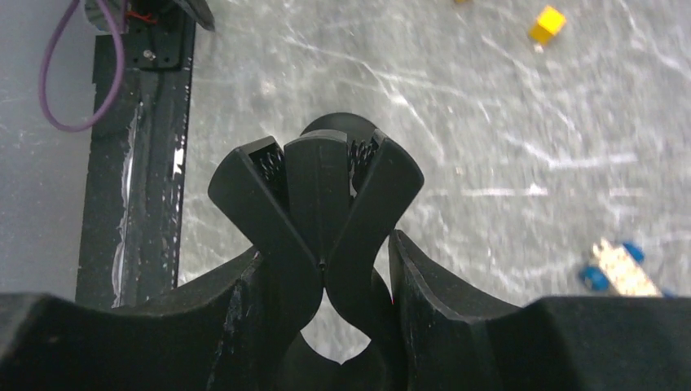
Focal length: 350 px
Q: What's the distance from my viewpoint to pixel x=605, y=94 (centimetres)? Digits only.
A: 42.0
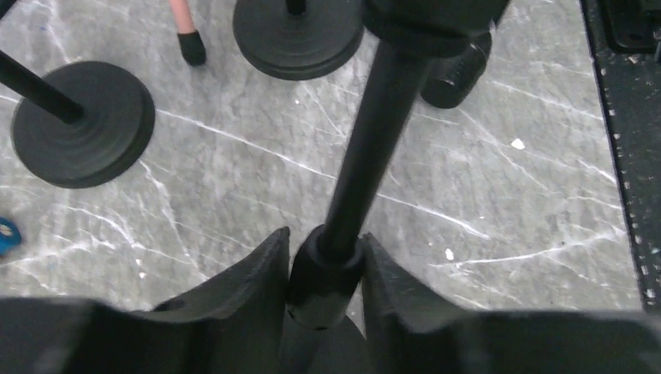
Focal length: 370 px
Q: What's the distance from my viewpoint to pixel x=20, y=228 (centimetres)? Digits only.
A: 29.1
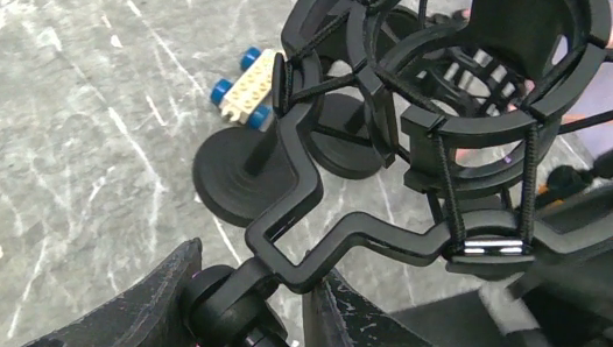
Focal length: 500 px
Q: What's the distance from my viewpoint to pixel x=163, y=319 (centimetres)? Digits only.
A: 9.2
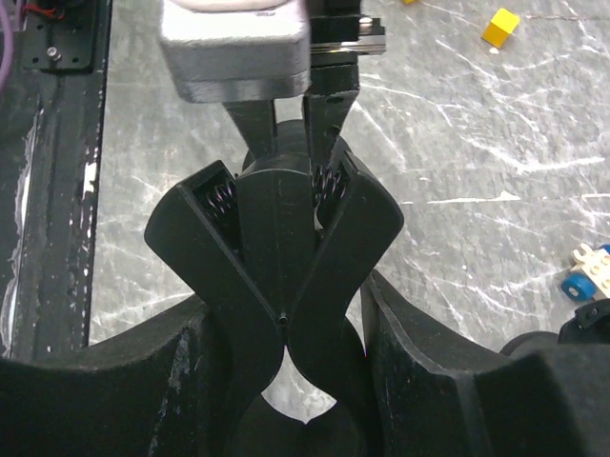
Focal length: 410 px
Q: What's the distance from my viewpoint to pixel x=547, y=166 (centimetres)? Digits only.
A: 43.7
